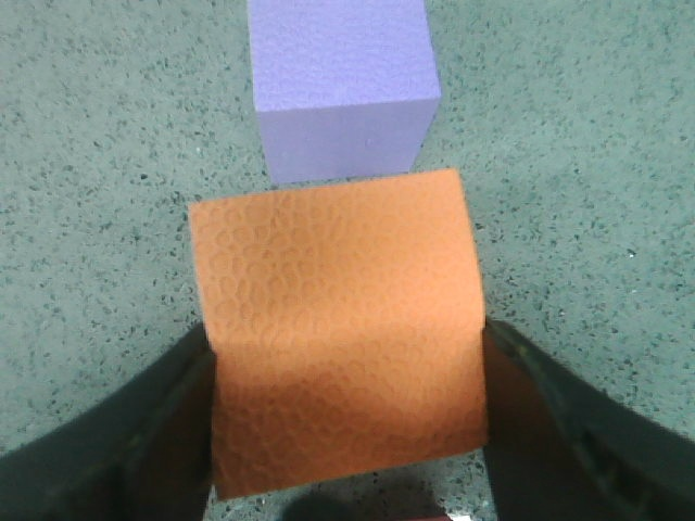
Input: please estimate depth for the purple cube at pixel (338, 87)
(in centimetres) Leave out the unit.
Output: 17.8
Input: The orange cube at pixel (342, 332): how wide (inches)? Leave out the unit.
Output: 2.1
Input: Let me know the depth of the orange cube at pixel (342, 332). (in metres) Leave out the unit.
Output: 0.105
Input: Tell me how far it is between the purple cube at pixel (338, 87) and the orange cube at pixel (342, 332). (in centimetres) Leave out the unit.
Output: 10.0
